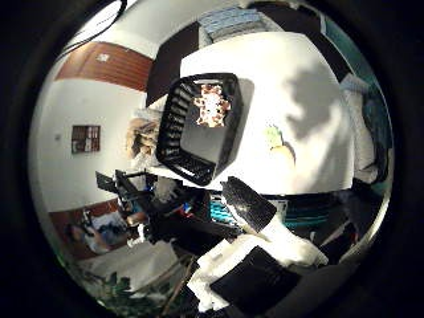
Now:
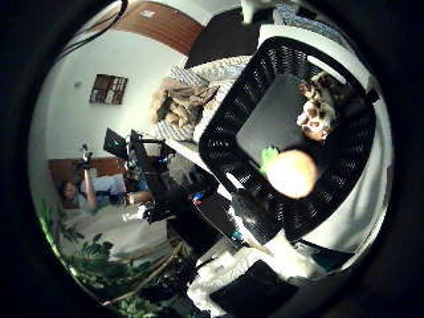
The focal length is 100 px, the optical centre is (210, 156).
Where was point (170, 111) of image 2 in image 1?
[142, 145]
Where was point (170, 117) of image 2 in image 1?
[143, 149]
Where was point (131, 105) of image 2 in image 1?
[109, 148]
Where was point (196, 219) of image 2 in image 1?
[198, 232]
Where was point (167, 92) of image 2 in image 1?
[135, 131]
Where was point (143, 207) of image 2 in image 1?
[141, 225]
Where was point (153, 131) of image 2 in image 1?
[133, 165]
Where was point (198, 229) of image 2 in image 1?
[202, 241]
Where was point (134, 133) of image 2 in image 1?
[118, 171]
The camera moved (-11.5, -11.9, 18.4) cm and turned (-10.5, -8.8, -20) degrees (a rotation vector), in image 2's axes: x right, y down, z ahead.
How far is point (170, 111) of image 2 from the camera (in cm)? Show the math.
In image 1: (142, 145)
Lens distortion: too large to triangulate
Estimated depth ≈ 70.1 cm
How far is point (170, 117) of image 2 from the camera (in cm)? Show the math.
In image 1: (143, 149)
Lens distortion: too large to triangulate
Estimated depth ≈ 70.0 cm
